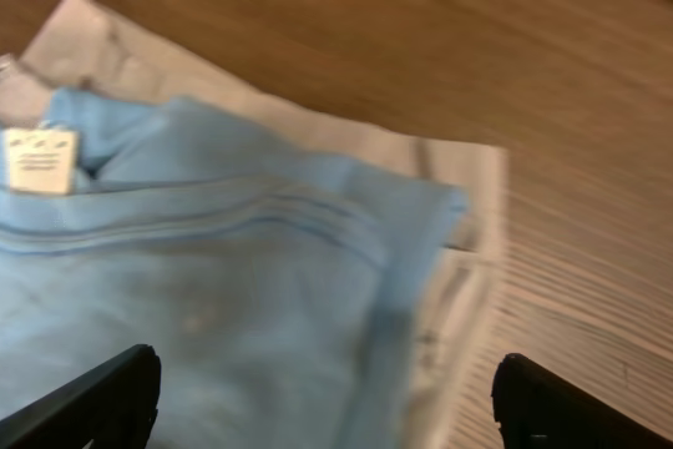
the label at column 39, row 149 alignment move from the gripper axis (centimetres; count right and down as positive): -10.8, -3.2
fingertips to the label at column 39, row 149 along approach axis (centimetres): 7.6
